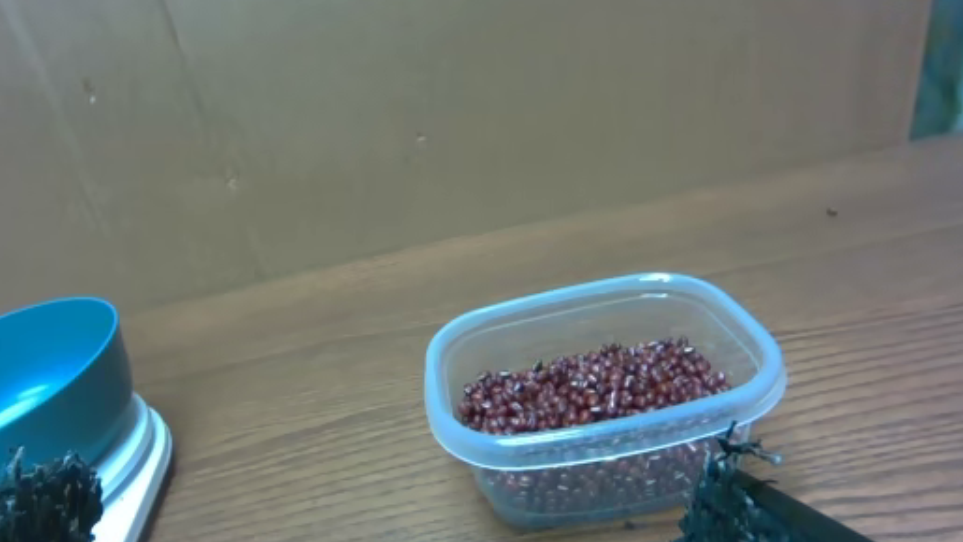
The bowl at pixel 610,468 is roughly 0.152 m across.
